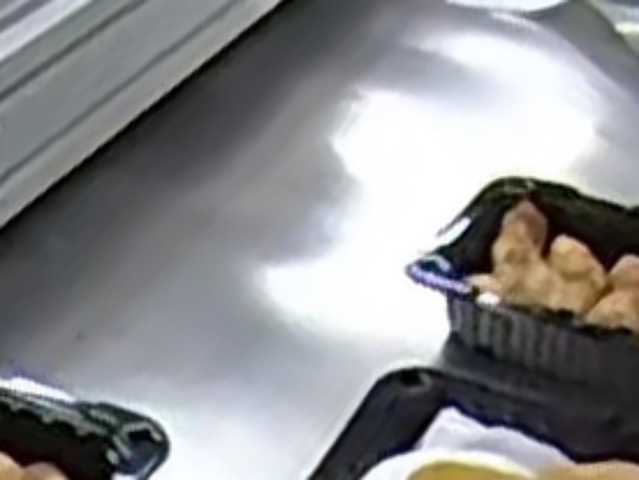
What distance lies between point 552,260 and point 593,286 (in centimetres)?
2.5

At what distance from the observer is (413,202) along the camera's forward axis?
42.41 inches

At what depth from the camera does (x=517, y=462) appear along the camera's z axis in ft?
2.152

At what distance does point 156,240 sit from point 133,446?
0.966 ft

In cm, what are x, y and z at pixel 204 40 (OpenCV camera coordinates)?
(-6.3, -11.0, 100.1)

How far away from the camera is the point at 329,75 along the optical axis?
110.8cm

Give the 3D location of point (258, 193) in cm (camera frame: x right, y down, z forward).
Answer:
(-3.5, -2.7, 104.7)

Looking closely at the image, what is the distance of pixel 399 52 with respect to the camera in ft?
3.717

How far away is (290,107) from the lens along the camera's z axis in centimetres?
108.1

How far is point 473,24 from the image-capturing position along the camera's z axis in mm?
1180

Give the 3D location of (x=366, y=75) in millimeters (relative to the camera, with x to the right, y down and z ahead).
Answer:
(29, -102, 1118)

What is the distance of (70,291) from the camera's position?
92.6 cm

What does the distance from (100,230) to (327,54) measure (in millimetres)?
230

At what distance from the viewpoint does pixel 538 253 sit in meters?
0.836

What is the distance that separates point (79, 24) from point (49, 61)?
0.152 feet

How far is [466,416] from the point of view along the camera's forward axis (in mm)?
696
